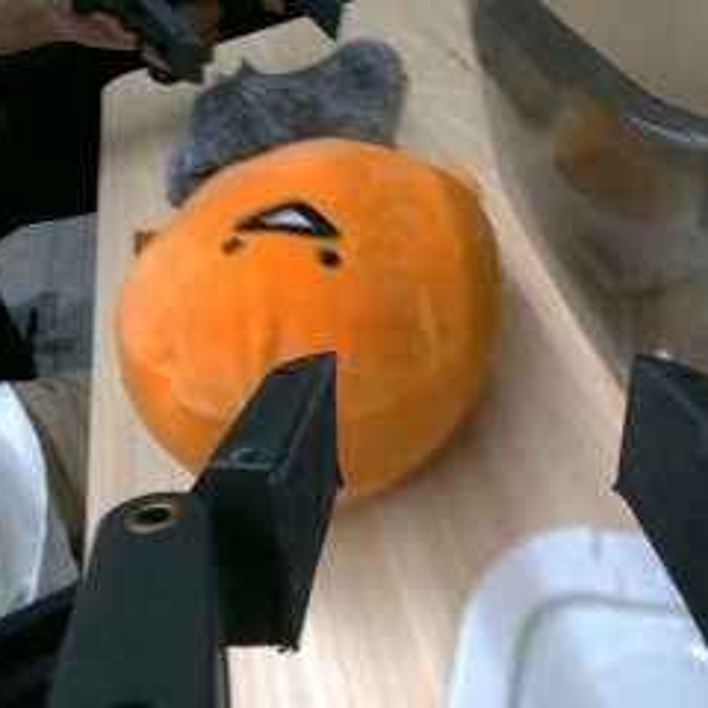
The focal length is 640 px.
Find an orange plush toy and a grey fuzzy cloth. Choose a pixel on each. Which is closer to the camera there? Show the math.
Orange plush toy: at (325, 252), depth ~ 17.1 cm
Grey fuzzy cloth: at (334, 98), depth ~ 36.7 cm
Compare the depths: 17.1 < 36.7
Answer: orange plush toy
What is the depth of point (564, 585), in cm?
18.7
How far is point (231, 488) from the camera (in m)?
0.070
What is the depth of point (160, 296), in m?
0.177
